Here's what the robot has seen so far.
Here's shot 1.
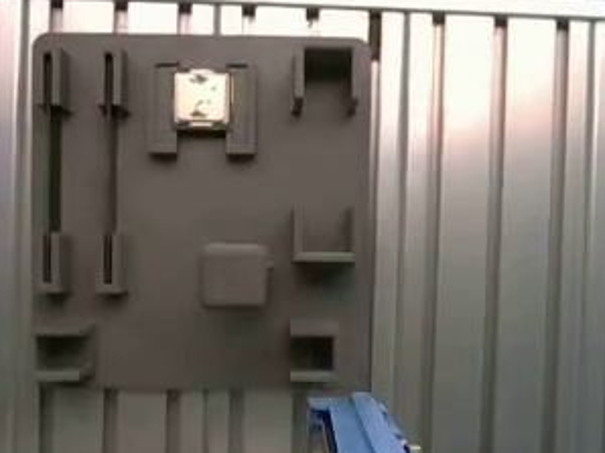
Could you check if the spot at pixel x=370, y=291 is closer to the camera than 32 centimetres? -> No.
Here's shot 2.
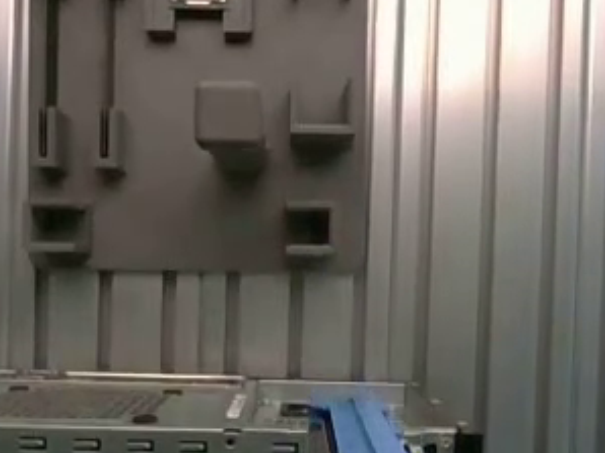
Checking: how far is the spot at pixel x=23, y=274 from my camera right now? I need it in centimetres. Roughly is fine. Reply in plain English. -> Roughly 50 centimetres from the viewpoint.
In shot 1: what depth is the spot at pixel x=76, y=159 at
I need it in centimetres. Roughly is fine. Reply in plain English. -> Around 50 centimetres.
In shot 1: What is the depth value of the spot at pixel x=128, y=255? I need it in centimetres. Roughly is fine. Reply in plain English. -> The spot at pixel x=128, y=255 sits about 50 centimetres away.
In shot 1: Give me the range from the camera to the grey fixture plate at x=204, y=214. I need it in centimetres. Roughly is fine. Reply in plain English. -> 50 centimetres or so.
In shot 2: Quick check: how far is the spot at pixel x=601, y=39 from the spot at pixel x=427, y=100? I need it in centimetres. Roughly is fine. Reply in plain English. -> ~12 centimetres
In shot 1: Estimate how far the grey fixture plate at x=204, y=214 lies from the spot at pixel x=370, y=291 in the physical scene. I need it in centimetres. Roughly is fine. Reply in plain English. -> About 11 centimetres.
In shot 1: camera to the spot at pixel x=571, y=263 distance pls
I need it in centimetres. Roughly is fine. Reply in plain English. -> Somewhere near 51 centimetres.
